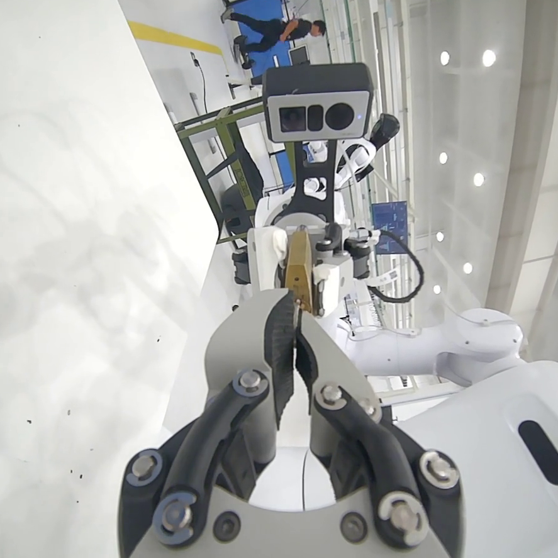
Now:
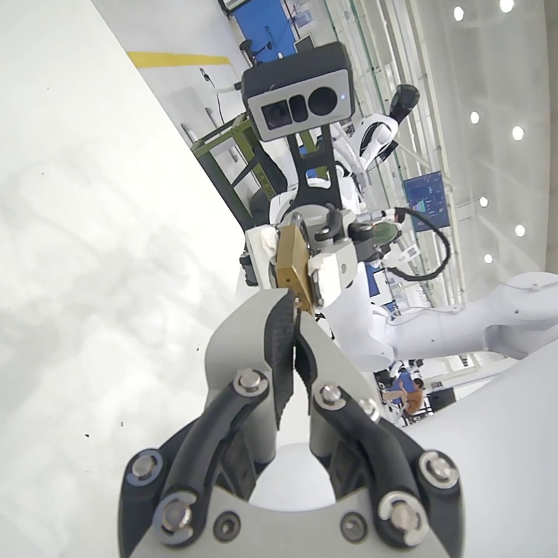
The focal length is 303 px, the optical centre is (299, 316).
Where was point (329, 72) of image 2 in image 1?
[351, 90]
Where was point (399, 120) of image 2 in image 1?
[378, 146]
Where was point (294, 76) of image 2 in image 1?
[317, 86]
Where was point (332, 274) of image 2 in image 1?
[334, 286]
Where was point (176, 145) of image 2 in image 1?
[163, 123]
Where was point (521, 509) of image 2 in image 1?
hidden
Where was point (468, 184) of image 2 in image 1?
[428, 217]
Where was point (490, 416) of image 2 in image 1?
[437, 437]
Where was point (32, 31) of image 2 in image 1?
out of view
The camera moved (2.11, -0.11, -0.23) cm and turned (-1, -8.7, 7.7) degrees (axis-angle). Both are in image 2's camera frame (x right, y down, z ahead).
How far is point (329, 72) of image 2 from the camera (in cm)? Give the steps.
Same point in image 1: (351, 90)
Lens distortion: too large to triangulate
Depth ≈ 16.6 cm
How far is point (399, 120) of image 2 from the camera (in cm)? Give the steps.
Same point in image 1: (378, 146)
Lens distortion: small
With the camera's turn undone = (378, 146) rotated by (1, 8.7, -7.7) degrees = (405, 118)
Shift in x = 405 − 399 = 6 px, too small to triangulate
Depth ≈ 223.8 cm
